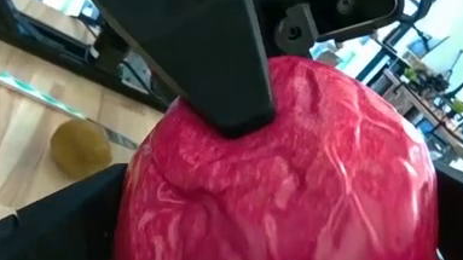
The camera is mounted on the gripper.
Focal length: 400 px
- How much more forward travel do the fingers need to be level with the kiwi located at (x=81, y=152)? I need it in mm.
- around 299 millimetres
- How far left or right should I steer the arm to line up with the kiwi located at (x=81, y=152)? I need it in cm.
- left 19.5 centimetres
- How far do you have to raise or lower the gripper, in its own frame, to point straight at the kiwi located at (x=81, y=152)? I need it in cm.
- down 13.6 centimetres
